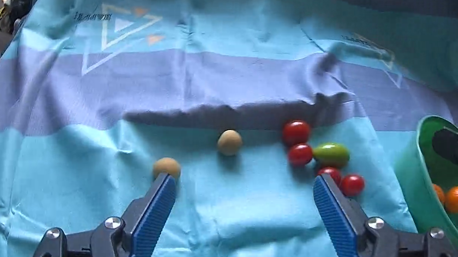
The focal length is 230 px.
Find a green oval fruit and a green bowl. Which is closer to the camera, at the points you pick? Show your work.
Green oval fruit: at (331, 154), depth ~ 23.9 cm
Green bowl: at (415, 172), depth ~ 19.4 cm
Compare the depths: 19.4 < 23.9
Answer: green bowl
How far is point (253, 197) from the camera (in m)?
0.218
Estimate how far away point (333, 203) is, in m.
0.089
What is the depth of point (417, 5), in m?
0.468
